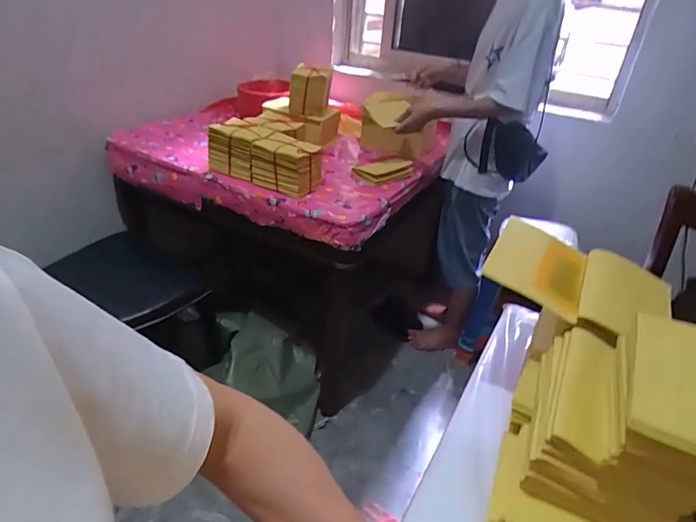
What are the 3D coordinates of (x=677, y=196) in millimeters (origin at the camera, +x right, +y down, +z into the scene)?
(772, -151, 1062)

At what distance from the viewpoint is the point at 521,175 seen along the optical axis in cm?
164.5

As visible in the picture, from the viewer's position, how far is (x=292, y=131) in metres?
1.391

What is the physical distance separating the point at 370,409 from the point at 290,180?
37.68 inches

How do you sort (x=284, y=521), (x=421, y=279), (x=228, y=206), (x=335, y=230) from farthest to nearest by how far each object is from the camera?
(x=421, y=279) → (x=228, y=206) → (x=335, y=230) → (x=284, y=521)

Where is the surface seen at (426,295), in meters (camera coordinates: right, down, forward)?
(0.377, 0.164, 2.187)

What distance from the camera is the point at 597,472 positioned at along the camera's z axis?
391mm

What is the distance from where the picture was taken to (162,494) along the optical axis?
26.6 centimetres

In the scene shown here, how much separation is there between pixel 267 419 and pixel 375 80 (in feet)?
6.437

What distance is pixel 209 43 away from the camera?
1257 millimetres

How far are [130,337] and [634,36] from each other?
2086mm

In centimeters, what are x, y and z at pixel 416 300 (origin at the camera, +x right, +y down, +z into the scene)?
(34.0, 19.4, 223.7)

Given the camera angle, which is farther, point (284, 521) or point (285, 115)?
point (285, 115)

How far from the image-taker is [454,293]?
2109 millimetres

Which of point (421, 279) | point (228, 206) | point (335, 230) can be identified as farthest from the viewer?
point (421, 279)

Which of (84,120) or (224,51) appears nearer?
(224,51)

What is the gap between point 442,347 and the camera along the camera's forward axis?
2031mm

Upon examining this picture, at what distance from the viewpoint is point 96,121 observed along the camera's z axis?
161.1 cm

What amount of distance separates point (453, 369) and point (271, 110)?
123.4 cm

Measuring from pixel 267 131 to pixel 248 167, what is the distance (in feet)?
0.433

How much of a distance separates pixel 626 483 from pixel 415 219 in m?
1.515

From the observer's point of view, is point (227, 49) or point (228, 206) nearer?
point (227, 49)

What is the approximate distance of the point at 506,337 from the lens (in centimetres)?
75.4
